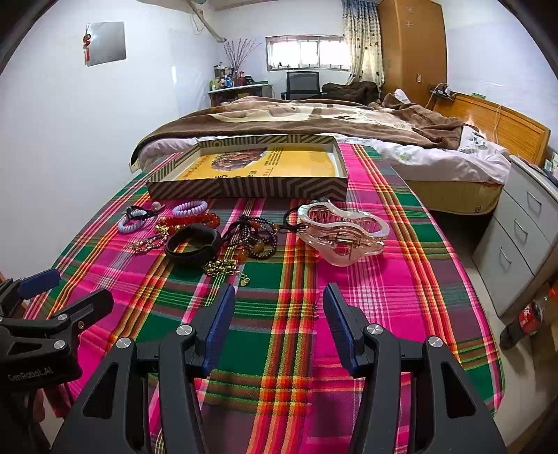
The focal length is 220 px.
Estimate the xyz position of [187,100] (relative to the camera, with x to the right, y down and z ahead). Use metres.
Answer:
(-0.991, -1.476, 1.879)

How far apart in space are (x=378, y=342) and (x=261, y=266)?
147 mm

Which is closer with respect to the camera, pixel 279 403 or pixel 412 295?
pixel 279 403

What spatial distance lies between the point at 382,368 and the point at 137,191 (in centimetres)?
47.1

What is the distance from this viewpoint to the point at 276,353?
0.448ft

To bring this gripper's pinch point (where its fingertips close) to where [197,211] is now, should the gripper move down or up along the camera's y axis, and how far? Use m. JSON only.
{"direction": "up", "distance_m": 0.067}

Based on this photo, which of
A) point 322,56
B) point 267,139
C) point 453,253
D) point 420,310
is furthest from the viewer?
point 322,56

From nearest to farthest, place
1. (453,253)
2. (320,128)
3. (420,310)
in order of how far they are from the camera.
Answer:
(420,310), (453,253), (320,128)

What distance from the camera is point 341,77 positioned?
7.150 ft

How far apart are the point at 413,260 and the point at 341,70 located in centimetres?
302.7

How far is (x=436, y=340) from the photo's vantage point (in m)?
0.059

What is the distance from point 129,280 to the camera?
192mm

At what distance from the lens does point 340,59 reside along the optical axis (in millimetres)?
2074

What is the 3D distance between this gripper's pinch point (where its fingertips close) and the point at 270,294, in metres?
0.051

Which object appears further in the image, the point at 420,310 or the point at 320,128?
the point at 320,128

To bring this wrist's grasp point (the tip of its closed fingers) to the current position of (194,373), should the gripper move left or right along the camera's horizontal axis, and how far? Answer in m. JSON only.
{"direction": "left", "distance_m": 0.031}

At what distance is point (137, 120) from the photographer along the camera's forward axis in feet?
4.238

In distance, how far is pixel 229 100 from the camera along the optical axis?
7.912 feet

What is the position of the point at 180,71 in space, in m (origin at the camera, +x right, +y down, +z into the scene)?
(-1.030, -1.725, 1.608)

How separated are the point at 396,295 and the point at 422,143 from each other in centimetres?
92.0

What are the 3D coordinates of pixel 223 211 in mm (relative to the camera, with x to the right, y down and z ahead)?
(-73, -31, 284)

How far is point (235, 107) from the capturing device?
115.8 cm

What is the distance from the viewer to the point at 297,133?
785 millimetres

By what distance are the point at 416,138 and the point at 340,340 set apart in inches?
42.29

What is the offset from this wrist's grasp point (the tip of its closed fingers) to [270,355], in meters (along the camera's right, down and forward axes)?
(-0.006, 0.049, 0.006)

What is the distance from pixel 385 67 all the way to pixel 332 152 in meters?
2.589
